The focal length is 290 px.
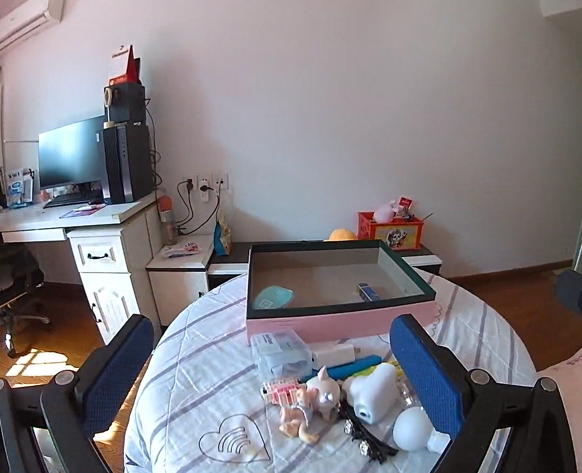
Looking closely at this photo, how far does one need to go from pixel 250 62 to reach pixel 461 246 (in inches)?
70.29

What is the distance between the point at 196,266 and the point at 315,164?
32.38 inches

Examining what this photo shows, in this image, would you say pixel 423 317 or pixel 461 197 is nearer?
pixel 423 317

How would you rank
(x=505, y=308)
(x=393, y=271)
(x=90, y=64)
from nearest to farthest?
1. (x=393, y=271)
2. (x=90, y=64)
3. (x=505, y=308)

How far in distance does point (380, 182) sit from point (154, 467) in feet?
5.326

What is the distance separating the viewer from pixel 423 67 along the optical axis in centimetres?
137.6

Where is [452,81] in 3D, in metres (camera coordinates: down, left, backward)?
(-0.972, -1.048, -1.408)

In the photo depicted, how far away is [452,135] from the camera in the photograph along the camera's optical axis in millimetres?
1516

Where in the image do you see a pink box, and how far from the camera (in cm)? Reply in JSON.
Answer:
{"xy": [336, 322], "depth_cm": 37.2}

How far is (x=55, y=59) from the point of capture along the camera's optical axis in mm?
1117

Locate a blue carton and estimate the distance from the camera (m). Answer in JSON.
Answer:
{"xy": [368, 292], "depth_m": 0.468}

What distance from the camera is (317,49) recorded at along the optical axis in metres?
1.317

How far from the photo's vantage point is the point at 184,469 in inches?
7.27

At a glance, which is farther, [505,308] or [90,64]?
[505,308]

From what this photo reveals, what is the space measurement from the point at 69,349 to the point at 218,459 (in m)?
1.524

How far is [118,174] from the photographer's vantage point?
3.639ft

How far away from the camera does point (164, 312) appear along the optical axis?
1312 mm

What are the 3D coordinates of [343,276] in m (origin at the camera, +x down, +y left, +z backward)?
(0.078, -0.106, -0.558)

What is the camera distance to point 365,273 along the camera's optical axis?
56.9cm
